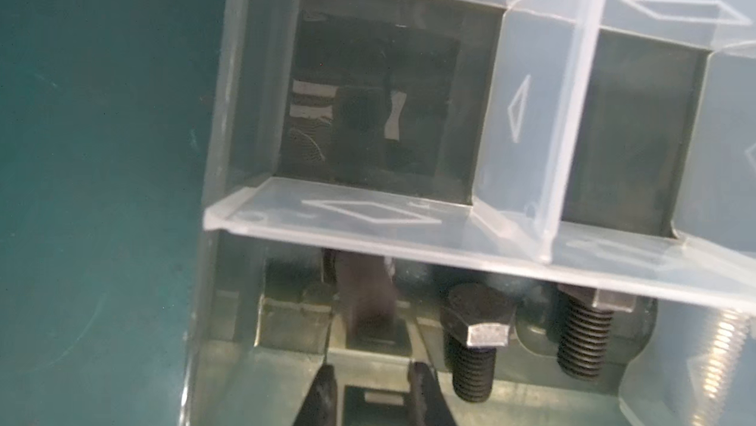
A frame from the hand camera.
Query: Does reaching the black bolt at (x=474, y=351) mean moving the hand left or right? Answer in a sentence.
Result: Relative to the gripper, the black bolt at (x=474, y=351) is on the right.
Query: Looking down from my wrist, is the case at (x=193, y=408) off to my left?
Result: Yes
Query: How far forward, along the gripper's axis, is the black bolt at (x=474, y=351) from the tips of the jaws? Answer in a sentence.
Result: The axial distance from the jaws to the black bolt at (x=474, y=351) is 2.7 cm.
